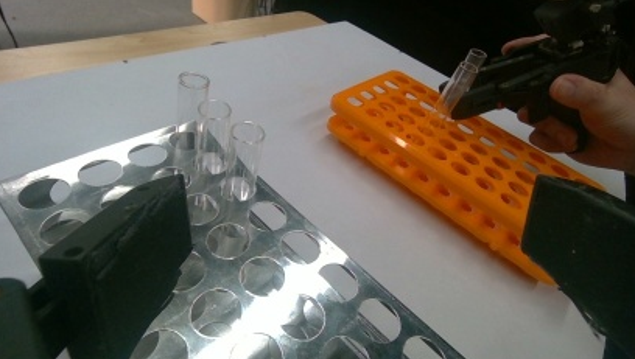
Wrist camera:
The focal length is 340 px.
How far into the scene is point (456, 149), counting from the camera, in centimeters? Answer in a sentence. From the lens, point (456, 149) is about 29.4 centimeters away.
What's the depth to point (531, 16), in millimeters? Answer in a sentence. Seen from the camera, point (531, 16) lies at a depth of 904 millimeters.
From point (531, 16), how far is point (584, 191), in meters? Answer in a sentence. Measured in 3D, the distance from point (531, 16) to point (584, 191) is 1.079 meters.
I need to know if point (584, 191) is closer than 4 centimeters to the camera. No
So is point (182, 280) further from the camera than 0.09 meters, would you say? Yes
